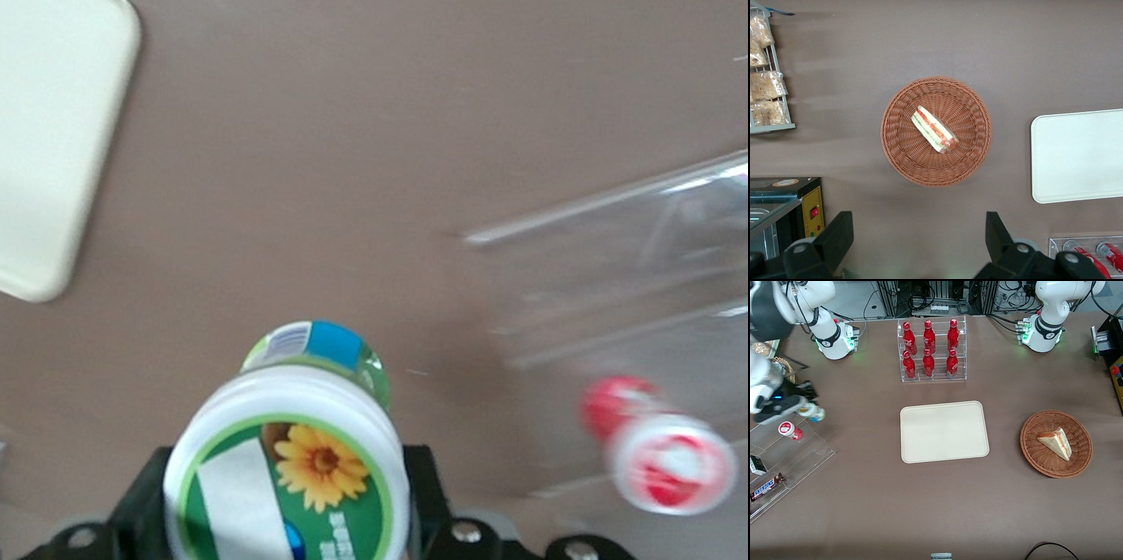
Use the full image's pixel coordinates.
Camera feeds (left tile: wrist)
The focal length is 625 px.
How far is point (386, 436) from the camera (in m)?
0.134
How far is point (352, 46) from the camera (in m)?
0.484
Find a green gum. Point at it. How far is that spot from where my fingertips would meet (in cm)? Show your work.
Where the fingertips would meet: at (294, 468), depth ≈ 15.5 cm
Green gum: at (286, 513), depth ≈ 13.2 cm
Forward = object depth − fingertip depth = 13.2 − 15.5 = -2.3 cm
Right of the fingertips ≈ 0.0 cm
Down from the fingertips ≈ 0.2 cm
Distance = √(forward² + right² + down²) = √((-2.3)² + 0.0² + 0.2²) = 2.3 cm
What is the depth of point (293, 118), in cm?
49.7
